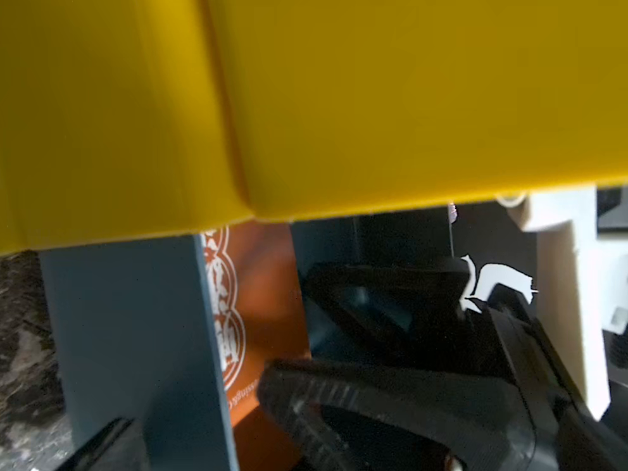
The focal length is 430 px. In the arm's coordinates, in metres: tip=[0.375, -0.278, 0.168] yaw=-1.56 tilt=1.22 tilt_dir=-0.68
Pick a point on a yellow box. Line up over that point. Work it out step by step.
Yellow box: pixel (192, 28)
Going straight down, the gripper lands at: (12, 401)
Error right in the image: about -0.059 m, after correcting for the viewing angle (in raw pixels, the point is right of the landing spot)
Error up in the image: about 0.058 m
Image right, in the arm's axes = (cos(yaw), sin(yaw)) = (cos(-1.56), sin(-1.56)) = (0.011, -1.000)
Image up, in the arm's axes = (-sin(yaw), cos(yaw)) = (1.000, 0.011)
Move = error right * image right + error up * image up = -0.059 * (0.011, -1.000) + 0.058 * (1.000, 0.011) = (0.057, 0.060) m
Goal = tip + move = (0.375, -0.278) + (0.057, 0.060) = (0.432, -0.218) m
Length of the move = sqrt(0.057^2 + 0.060^2) = 0.083 m
Lined up before moving (within 0.02 m)? 0.083 >= 0.02, so no
